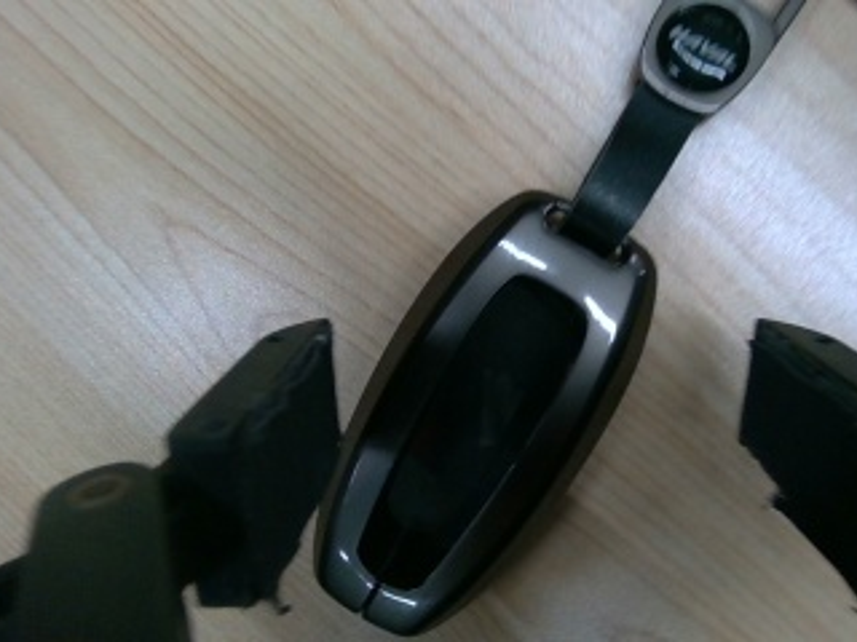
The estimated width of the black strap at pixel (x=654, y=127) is 1 centimetre.
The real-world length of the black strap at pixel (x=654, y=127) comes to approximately 3 centimetres.
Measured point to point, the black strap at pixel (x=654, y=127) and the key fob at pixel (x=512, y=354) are 5 centimetres apart.
